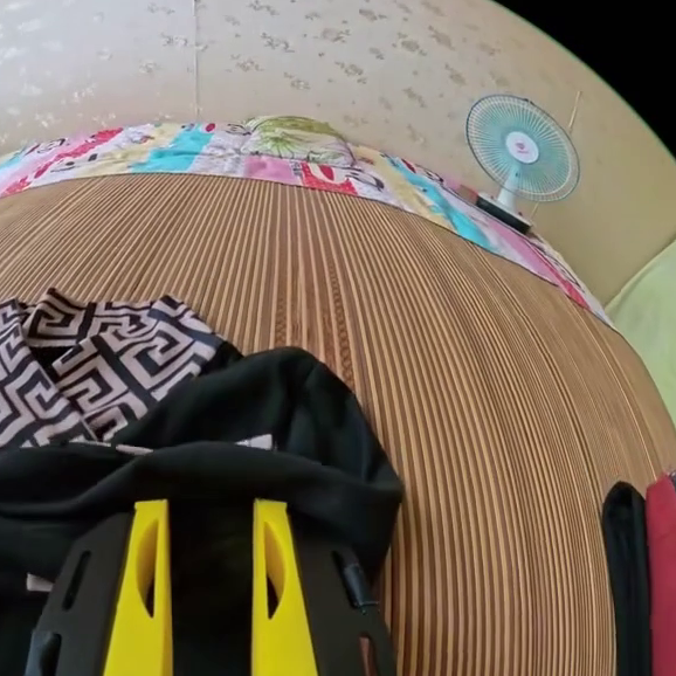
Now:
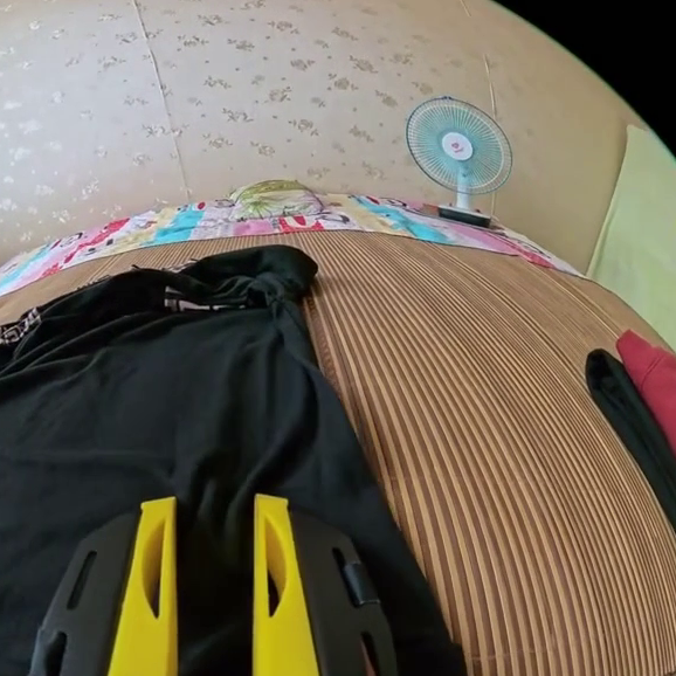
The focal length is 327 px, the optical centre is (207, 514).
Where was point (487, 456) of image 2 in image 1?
[485, 624]
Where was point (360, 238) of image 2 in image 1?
[398, 217]
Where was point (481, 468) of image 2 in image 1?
[475, 640]
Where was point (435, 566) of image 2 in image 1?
out of view
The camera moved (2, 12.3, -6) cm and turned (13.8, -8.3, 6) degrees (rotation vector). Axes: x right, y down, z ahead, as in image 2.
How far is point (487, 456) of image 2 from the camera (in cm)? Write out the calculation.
In image 1: (485, 624)
Lens distortion: too large to triangulate
Depth ≈ 17.3 cm
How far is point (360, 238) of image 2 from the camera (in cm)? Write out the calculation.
In image 1: (398, 217)
Lens distortion: too large to triangulate
Depth ≈ 49.3 cm
